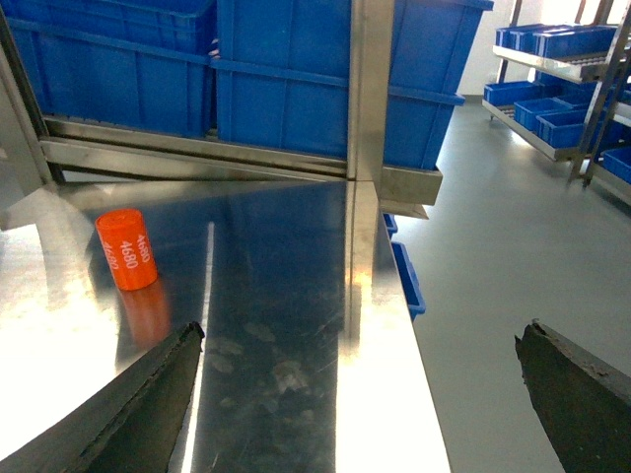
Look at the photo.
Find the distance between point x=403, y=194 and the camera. 0.815 metres
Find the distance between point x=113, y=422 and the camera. 0.069 metres
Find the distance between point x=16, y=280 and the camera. 0.464 metres
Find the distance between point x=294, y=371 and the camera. 0.353 metres
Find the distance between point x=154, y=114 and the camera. 0.821 metres
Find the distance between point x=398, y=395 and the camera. 0.329 metres
